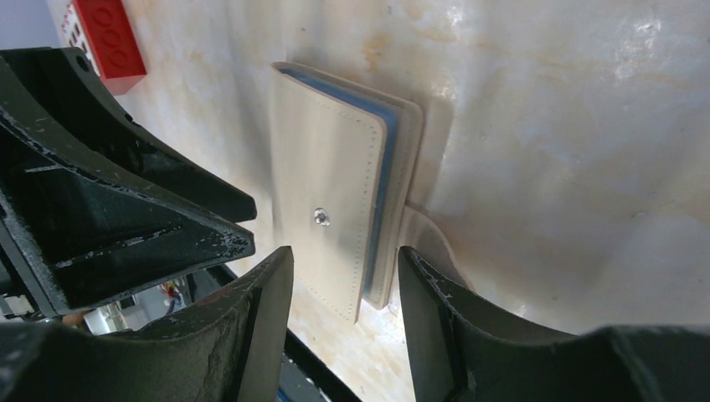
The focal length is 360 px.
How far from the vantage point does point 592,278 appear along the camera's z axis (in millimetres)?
105

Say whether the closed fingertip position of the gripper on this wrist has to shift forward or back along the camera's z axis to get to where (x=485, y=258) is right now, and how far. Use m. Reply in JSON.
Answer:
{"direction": "back", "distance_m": 0.020}

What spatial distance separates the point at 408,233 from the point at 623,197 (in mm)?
77

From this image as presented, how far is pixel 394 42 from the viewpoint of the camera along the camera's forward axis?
0.126 meters

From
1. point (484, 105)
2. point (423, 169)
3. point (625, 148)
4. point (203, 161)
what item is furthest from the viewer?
point (203, 161)

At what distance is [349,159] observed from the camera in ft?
0.439

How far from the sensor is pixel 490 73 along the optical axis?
0.349ft

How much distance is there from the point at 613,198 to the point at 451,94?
0.181 feet

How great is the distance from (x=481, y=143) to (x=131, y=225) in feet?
0.478

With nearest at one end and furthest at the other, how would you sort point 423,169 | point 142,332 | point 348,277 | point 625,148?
point 142,332, point 625,148, point 423,169, point 348,277

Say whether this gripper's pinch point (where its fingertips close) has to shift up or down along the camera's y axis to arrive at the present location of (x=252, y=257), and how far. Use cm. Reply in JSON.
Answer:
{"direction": "down", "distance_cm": 2.2}

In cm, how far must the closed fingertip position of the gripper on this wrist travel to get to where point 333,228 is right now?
1.3

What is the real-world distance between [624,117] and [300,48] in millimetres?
126

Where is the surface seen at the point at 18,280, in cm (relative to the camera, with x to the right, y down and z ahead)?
(-13.4, 3.0, 14.2)

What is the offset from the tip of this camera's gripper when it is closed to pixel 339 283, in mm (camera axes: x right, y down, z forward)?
(-3, 16, 18)

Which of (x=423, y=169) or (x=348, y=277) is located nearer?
(x=423, y=169)

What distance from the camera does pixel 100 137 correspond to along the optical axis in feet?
0.582

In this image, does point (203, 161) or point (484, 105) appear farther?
point (203, 161)

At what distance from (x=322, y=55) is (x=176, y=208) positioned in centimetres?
9.1

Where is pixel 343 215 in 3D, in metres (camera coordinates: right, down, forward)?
(-0.005, 0.005, 0.148)

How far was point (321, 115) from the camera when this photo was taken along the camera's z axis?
13.7 cm

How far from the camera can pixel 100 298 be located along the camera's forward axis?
0.154 m

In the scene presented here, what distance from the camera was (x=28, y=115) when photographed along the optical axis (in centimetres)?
12.5

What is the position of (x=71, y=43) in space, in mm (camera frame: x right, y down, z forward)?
(-257, -144, 324)

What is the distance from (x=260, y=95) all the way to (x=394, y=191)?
0.102 meters

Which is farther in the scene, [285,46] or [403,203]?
[285,46]

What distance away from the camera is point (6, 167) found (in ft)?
0.414
